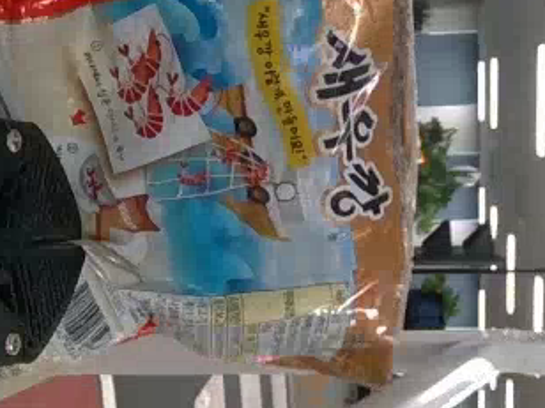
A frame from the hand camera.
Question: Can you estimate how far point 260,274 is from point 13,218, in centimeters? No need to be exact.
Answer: Straight-line distance, point 13,218 to point 260,274: 7cm.

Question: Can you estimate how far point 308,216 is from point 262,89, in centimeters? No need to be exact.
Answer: Straight-line distance, point 262,89 to point 308,216: 4cm.

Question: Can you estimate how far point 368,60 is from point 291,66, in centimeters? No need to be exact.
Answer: Straight-line distance, point 291,66 to point 368,60: 2cm.

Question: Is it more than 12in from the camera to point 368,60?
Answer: Nope.

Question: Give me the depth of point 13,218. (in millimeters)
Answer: Measured from the camera, point 13,218 is 154mm away.

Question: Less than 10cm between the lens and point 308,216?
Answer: Nope.

